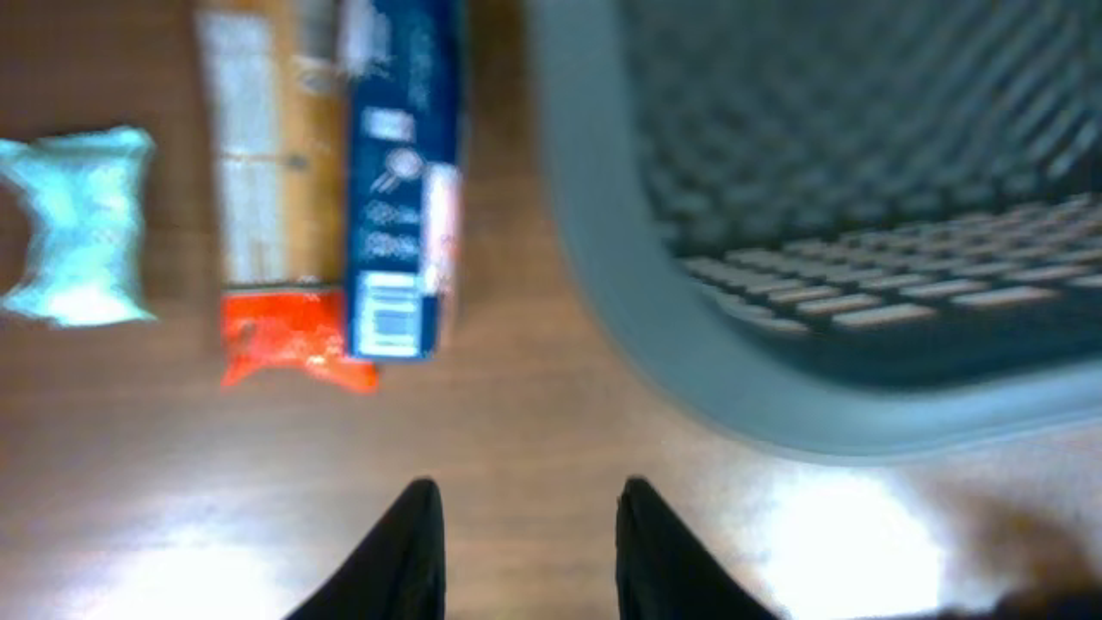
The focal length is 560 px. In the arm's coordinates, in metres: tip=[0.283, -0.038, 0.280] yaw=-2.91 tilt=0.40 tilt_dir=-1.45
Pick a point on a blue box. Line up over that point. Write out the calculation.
Blue box: at (400, 174)
Spot straight below the gripper: (531, 334)
Gap right in the image ≈ -0.073 m
Gap up in the image ≈ 0.094 m
Image right, in the arm's axes = (cos(yaw), sin(yaw)) = (cos(-2.91), sin(-2.91)) = (-0.973, -0.230)
Image up, in the arm's axes = (-sin(yaw), cos(yaw)) = (0.230, -0.973)
Move = gap right · image right + gap up · image up = -0.073 · (-0.973, -0.230) + 0.094 · (0.230, -0.973) = (0.093, -0.075) m
Goal = tip + move = (0.283, -0.038) + (0.093, -0.075) = (0.376, -0.113) m
Length of the move = √(0.093² + (-0.075)²) = 0.119 m
Lined up to begin with (within 0.02 m)? 0.119 ≥ 0.02, so no
